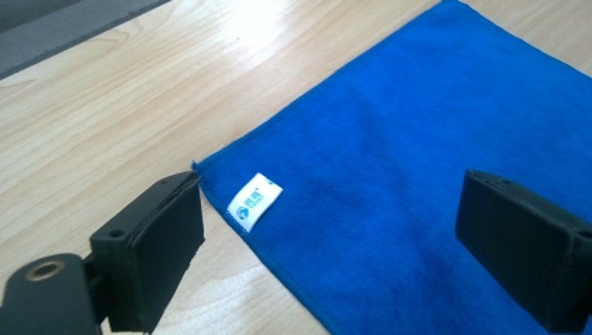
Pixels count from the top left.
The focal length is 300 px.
from the camera's view, the blue microfibre cloth at pixel 453,101 is, relative to the small white tag, on the right.
In image terms, the vertical direction the small white tag must move to reach the blue microfibre cloth at pixel 453,101 is up.
